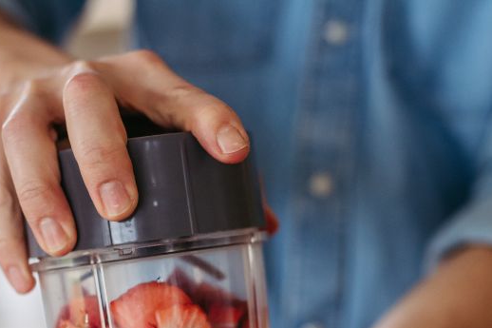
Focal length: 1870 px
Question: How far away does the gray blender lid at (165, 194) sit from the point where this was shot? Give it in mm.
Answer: 726 mm

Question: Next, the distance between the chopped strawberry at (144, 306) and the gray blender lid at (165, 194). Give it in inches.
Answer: 1.8 in

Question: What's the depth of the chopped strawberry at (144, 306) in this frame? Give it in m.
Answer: 0.741 m

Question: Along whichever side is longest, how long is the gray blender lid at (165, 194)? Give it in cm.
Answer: 9.2 cm

